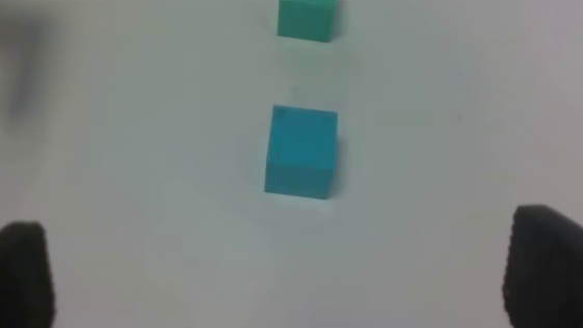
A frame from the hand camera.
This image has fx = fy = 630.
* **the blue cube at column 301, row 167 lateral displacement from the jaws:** right: 3.5 centimeters
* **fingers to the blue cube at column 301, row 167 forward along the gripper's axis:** 23.2 centimeters
